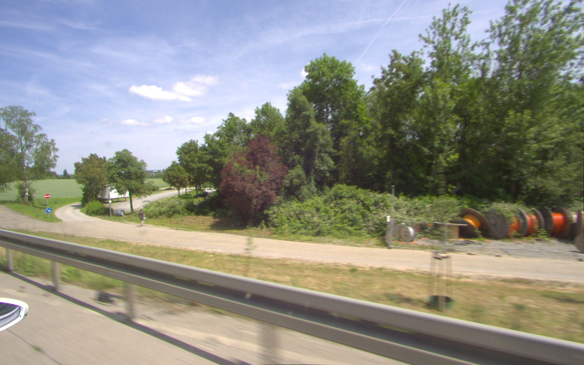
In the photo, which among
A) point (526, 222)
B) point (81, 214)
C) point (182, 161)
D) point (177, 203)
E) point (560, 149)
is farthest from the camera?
point (182, 161)

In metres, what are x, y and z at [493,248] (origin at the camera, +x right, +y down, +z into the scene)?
(13.99, 4.01, 20.77)

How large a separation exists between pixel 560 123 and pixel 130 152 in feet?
155

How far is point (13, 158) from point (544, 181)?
219 ft

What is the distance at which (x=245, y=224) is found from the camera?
103 feet

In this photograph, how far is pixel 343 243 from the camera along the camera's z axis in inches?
886

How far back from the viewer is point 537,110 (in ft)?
88.2

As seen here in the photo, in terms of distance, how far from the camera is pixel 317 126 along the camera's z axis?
30.3m

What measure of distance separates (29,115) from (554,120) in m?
68.9

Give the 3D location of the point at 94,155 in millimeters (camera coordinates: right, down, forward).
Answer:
(-45968, -7320, 69303)

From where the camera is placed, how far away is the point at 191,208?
1569 inches

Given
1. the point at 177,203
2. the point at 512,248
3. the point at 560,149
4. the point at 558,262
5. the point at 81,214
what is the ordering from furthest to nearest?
the point at 81,214, the point at 177,203, the point at 560,149, the point at 512,248, the point at 558,262

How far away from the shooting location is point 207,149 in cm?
3895

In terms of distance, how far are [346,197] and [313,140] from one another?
683 centimetres

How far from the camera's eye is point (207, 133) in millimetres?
38527

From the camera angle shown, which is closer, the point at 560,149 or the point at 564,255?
the point at 564,255

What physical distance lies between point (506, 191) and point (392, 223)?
14.9 m

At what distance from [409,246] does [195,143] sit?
54825mm

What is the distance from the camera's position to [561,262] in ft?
55.7

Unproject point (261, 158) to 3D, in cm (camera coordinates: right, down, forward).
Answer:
(-313, -287, 3048)

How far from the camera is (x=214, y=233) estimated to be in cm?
2749

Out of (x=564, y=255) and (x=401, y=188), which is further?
(x=401, y=188)
